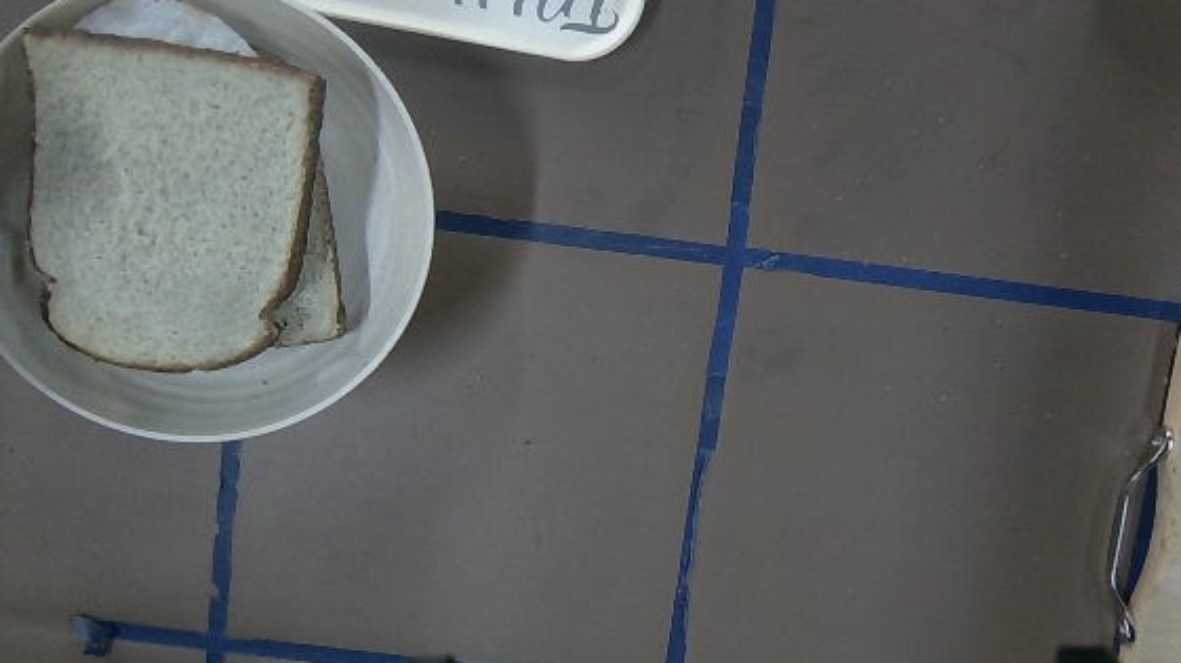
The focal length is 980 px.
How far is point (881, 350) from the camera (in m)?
0.503
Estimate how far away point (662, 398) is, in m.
0.505
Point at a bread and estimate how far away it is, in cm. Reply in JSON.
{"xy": [175, 152], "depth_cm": 40.2}
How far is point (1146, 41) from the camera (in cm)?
48.3
